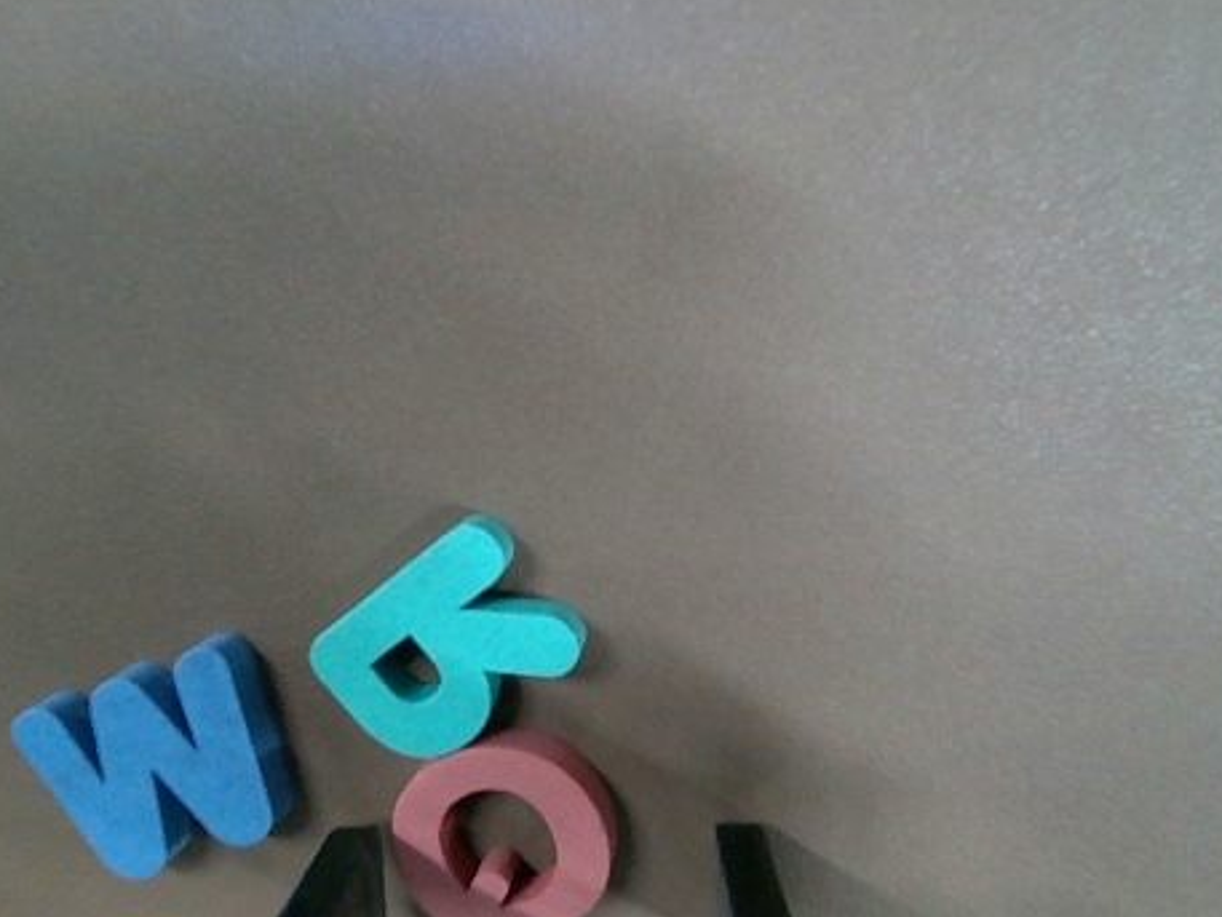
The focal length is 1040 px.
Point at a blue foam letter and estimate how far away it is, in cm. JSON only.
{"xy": [161, 747], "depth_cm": 15.2}
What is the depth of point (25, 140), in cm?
14.4
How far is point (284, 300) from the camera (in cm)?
14.4
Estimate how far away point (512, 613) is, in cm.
14.5
